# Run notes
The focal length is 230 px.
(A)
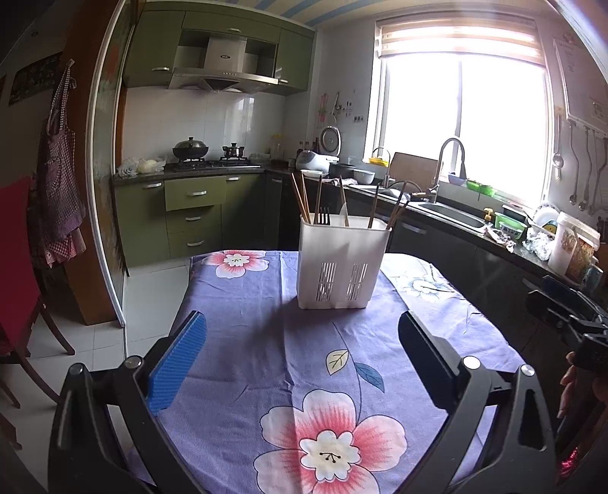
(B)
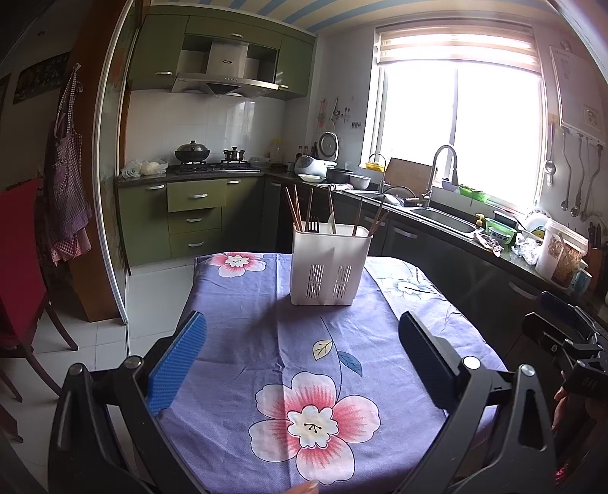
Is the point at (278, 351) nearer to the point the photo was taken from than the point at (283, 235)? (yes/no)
Yes.
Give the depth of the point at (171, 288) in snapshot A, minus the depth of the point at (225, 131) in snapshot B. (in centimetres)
-57.7 cm.
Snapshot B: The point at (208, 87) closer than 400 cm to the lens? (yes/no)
Yes.
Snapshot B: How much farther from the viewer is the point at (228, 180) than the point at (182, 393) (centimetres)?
~154.7 cm.
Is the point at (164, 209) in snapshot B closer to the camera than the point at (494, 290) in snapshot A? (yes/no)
No.
